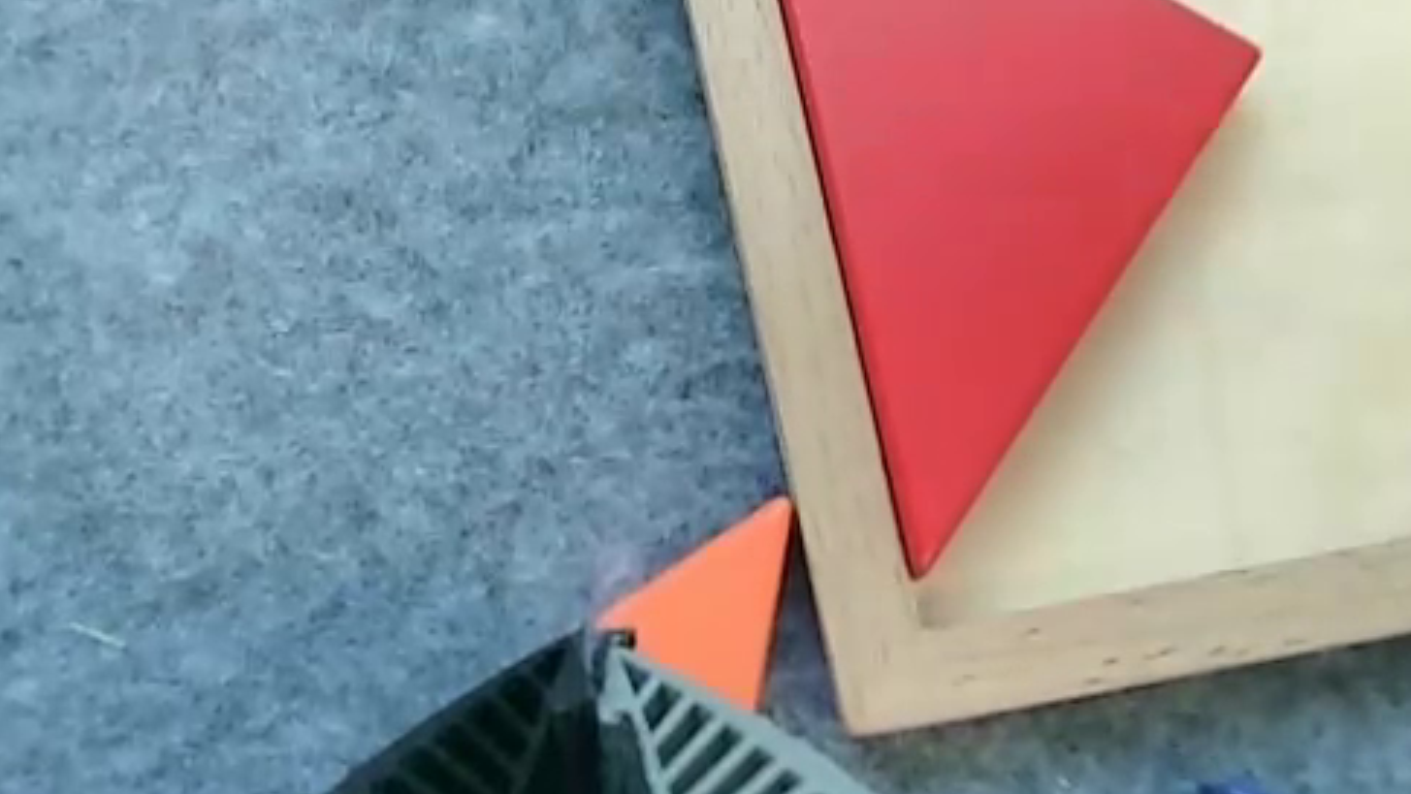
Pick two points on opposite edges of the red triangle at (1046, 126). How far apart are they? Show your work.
Real size ≈ 4.5 cm
Edge pixels: (823, 177), (1240, 83)
Apparent size = sqrt((1240 - 823)^2 + (177 - 83)^2) = 427 px
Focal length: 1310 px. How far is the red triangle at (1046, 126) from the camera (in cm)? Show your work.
Distance = focal length * real size / apparent size = 1310 * 4.5 / 427 = 13.8 cm
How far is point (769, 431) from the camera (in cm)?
14.6
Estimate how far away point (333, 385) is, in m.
0.149
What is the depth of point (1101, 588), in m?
0.139
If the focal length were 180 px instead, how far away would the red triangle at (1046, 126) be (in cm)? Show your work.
Distance = focal length * real size / apparent size = 180 * 4.5 / 427 = 1.9 cm
